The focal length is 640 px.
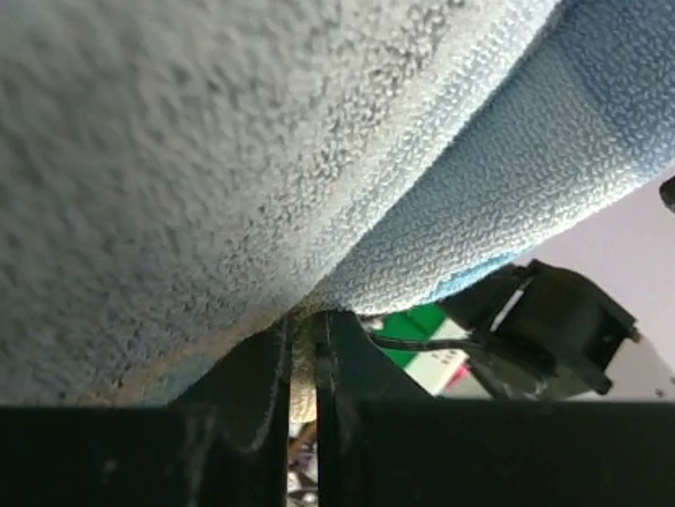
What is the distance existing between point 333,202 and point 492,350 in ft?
1.24

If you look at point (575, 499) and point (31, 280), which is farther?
point (31, 280)

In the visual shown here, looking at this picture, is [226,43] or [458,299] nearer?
[226,43]

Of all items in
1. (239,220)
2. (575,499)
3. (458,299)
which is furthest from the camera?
(458,299)

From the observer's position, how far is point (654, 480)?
0.03m

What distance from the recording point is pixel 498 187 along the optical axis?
10.3 centimetres

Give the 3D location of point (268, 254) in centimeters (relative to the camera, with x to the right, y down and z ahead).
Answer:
(-1.0, 0.0, 8.8)

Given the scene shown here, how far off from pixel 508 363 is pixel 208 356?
36.6cm

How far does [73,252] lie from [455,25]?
0.164ft

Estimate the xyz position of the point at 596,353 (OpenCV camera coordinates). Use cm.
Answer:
(17.2, 6.6, 43.2)

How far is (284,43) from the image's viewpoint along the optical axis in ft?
0.20

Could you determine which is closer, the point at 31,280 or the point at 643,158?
the point at 31,280

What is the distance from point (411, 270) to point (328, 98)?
0.05 metres

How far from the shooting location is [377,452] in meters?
0.04

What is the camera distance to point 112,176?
2.44 inches

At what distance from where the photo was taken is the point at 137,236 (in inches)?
2.73

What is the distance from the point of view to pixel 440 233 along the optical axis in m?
0.11

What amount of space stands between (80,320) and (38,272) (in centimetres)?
1.1

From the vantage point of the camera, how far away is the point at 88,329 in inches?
2.97

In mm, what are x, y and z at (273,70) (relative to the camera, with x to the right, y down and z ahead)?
(-7, -19, 64)

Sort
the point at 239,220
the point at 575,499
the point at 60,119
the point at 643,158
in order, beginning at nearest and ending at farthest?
the point at 575,499 < the point at 60,119 < the point at 239,220 < the point at 643,158

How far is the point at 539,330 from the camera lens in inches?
16.93

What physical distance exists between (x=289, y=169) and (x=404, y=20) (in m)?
0.02
